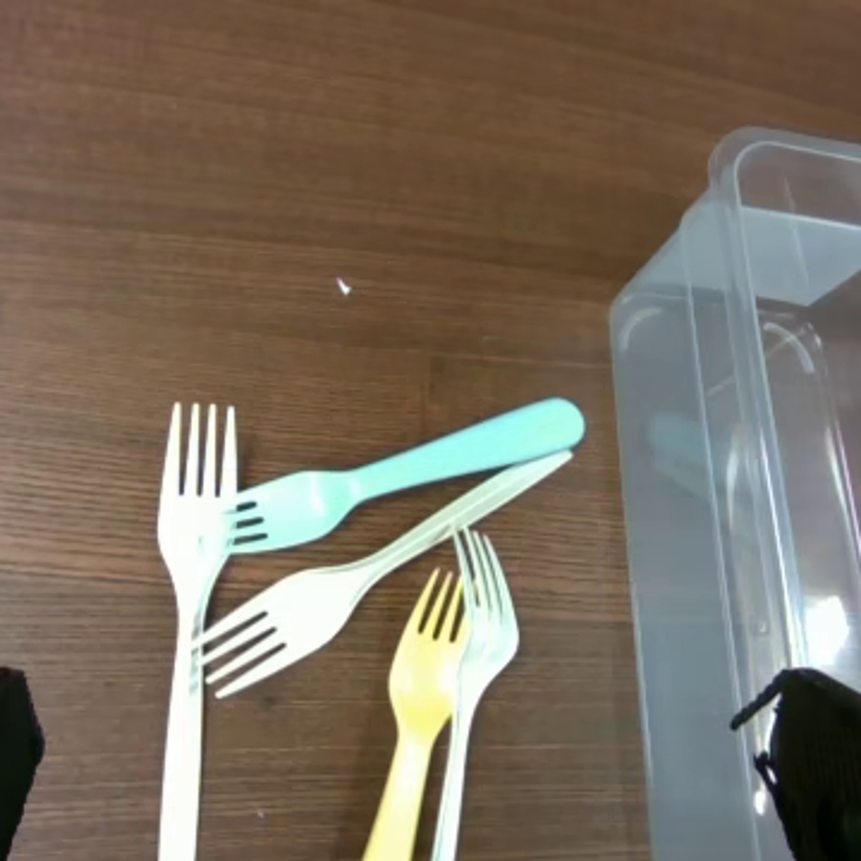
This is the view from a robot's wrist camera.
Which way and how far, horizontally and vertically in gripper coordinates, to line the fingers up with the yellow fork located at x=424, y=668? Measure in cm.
right 0.8, down 12.4
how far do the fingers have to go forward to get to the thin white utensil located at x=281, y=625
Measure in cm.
14.1
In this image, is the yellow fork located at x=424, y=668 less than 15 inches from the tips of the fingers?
Yes.
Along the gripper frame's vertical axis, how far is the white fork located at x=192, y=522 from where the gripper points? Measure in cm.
down 7.6
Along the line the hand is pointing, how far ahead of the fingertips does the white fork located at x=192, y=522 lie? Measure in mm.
160
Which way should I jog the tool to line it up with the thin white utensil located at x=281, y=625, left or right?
left
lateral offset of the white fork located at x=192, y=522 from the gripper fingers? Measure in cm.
left 7.4
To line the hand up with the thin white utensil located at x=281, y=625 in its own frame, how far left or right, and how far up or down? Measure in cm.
left 4.2, down 10.6
